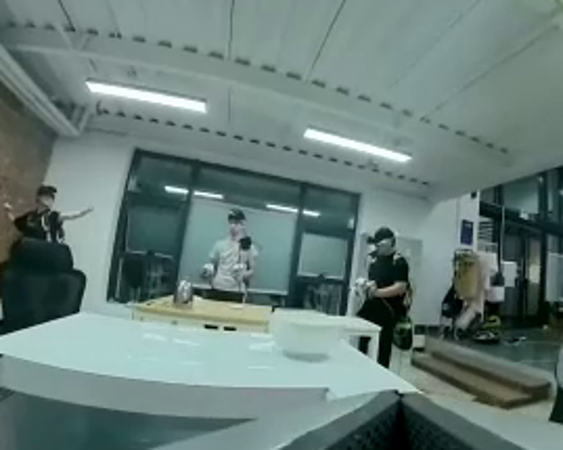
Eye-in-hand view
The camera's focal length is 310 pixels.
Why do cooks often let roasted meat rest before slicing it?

To keep it juicy.

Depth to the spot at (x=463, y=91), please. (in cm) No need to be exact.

239 cm

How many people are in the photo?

There are three people.

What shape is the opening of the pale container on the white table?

Round.

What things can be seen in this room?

There are people wearing caps, tables, a bowl, a black chair, ceiling lights, windows, hanging clothes and wooden steps.

